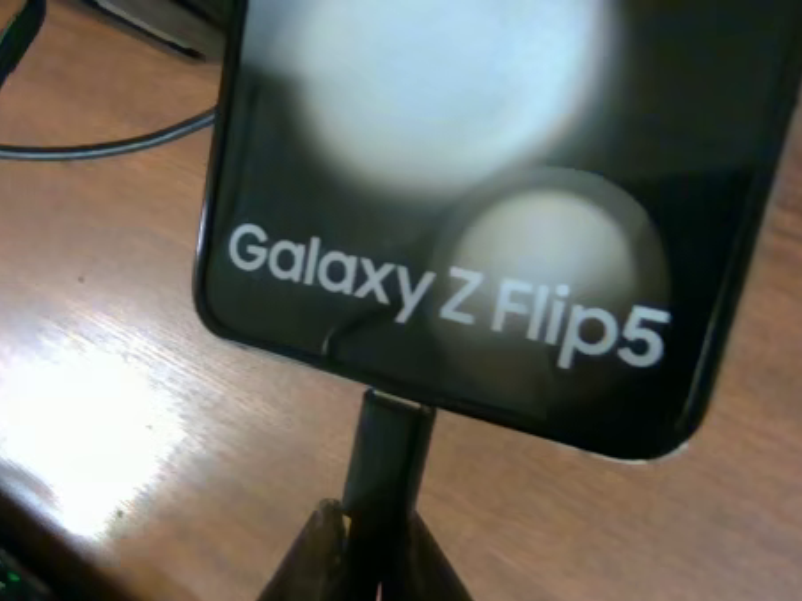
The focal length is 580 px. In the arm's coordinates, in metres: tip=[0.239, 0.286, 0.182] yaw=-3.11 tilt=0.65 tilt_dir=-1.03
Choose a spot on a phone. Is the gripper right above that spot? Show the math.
Phone: pixel (495, 160)
Spot straight below the gripper: (511, 443)
Gap right in the image ≈ 0.025 m (measured in the arm's xy plane; from this camera angle, the point appears left of the landing spot)
Gap up in the image ≈ 0.051 m
Image right, in the arm's axes = (cos(yaw), sin(yaw)) = (cos(-3.11), sin(-3.11)) = (-1.000, -0.032)
Image up, in the arm's axes = (-sin(yaw), cos(yaw)) = (0.032, -1.000)
Move = gap right × image right + gap up × image up = 0.025 × (-1.000, -0.032) + 0.051 × (0.032, -1.000) = (-0.023, -0.052) m
Target = tip + move = (0.239, 0.286) + (-0.023, -0.052) = (0.216, 0.234) m
Distance to move = √((-0.023)² + (-0.052)²) = 0.057 m
Lined up (within 0.02 m)? 0.057 ≥ 0.02, so no
